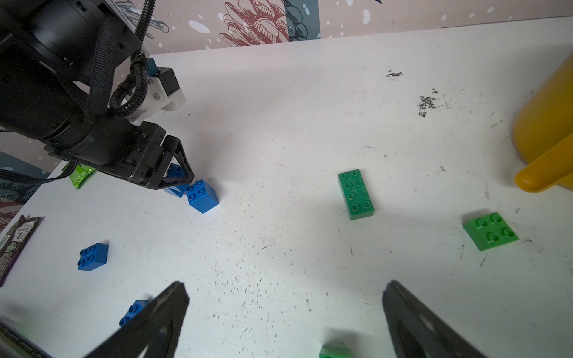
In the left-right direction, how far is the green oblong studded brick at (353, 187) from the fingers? 0.095 meters to the right, more or less.
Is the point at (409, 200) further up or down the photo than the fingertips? The point at (409, 200) is further up in the photo.
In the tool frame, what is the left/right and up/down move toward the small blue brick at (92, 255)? It's 0.322 meters to the left and 0.171 meters down in the gripper's frame.
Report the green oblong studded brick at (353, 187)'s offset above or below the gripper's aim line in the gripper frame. Move 0.053 meters down.
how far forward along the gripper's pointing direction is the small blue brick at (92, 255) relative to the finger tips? 0.179 meters along the approach axis.
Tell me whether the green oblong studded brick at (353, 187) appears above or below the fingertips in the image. The green oblong studded brick at (353, 187) appears above the fingertips in the image.
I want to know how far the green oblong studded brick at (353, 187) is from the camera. Maybe 0.288 meters.
